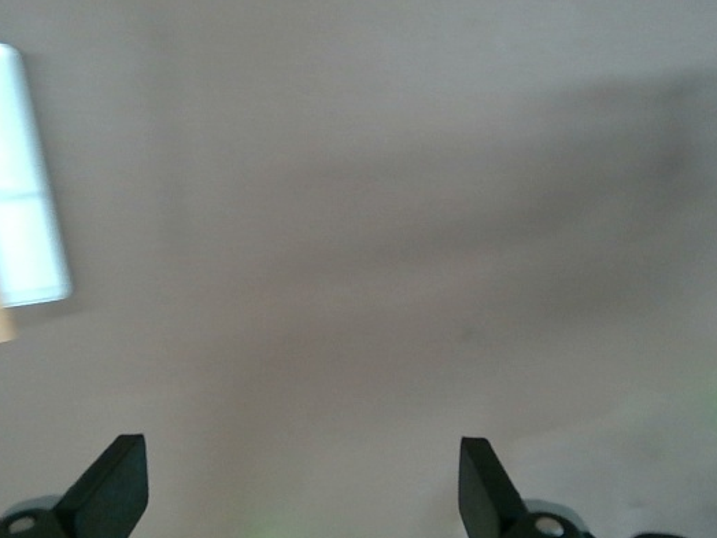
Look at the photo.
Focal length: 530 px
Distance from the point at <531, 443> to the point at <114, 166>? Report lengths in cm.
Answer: 64.7 cm
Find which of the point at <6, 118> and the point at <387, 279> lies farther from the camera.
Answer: the point at <387, 279>
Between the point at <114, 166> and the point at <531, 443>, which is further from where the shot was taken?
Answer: the point at <531, 443>
